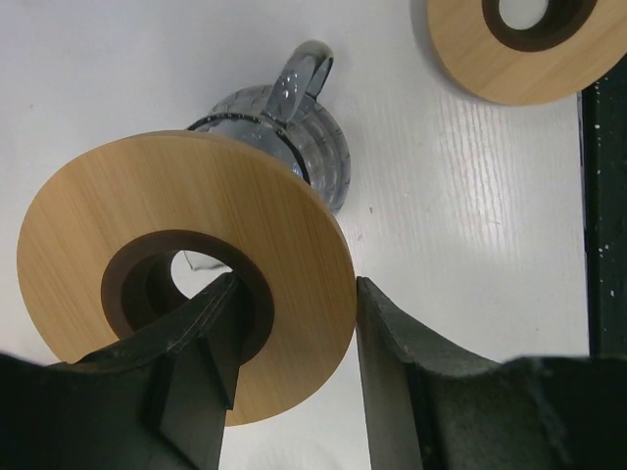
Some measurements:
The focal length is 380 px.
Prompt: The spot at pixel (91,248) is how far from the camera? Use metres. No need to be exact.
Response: 0.12

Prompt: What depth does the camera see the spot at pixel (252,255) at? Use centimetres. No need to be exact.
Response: 13

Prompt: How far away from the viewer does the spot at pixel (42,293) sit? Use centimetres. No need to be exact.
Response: 13

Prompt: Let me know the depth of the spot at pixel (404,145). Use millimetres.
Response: 265

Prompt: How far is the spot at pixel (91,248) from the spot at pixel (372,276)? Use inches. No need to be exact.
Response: 8

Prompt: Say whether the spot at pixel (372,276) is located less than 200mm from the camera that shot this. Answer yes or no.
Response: no

